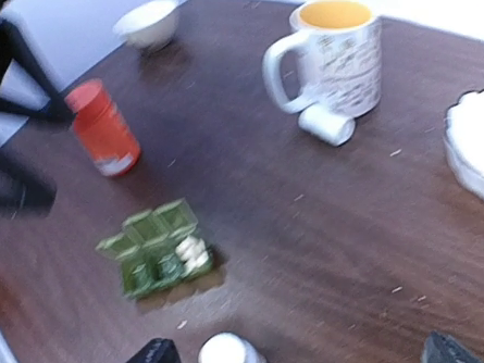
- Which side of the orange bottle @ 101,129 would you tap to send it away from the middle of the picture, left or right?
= right
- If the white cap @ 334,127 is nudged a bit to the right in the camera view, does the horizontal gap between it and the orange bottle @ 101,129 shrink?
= no
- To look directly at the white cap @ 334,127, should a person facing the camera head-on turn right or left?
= left
